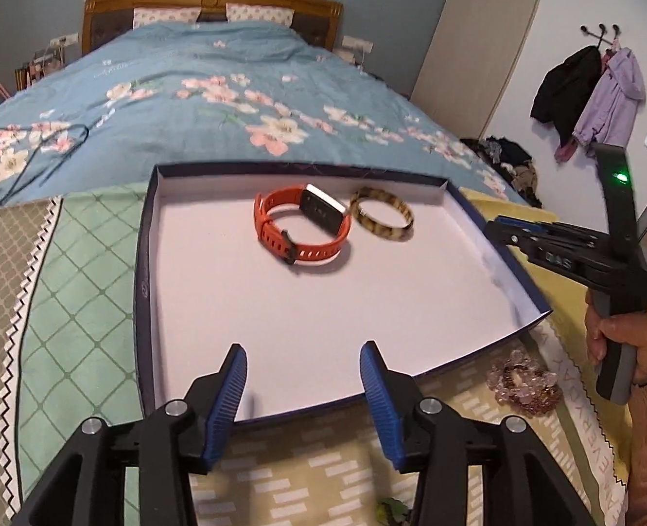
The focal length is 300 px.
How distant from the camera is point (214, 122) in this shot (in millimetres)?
420

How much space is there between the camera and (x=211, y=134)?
1.315ft

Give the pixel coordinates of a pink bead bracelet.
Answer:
(523,381)

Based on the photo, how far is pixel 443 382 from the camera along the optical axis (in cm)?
17.0

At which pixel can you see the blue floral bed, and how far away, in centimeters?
(212, 96), 49.7 centimeters

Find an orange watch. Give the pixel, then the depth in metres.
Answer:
[299,228], 0.226 metres

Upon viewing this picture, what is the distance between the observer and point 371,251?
0.759 ft

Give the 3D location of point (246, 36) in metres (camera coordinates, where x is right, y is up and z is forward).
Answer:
(-0.402, 1.280, 1.289)

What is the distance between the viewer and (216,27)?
125.7cm

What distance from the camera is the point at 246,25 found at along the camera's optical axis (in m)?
1.31

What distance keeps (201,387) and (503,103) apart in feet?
7.20

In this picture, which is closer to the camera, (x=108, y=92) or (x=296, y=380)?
(x=296, y=380)

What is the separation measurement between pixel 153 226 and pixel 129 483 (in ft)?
0.51

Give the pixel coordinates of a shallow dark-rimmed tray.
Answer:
[144,271]

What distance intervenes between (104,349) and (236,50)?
1534mm

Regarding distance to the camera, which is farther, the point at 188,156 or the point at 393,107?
the point at 393,107

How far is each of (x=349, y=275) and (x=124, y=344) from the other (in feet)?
0.49

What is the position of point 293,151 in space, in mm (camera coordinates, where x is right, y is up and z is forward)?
(-46, 177, 451)

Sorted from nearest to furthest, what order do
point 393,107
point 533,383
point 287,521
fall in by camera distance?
point 287,521, point 533,383, point 393,107

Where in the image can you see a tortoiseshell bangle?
[380,213]

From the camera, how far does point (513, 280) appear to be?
247 millimetres

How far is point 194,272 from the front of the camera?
0.17 m
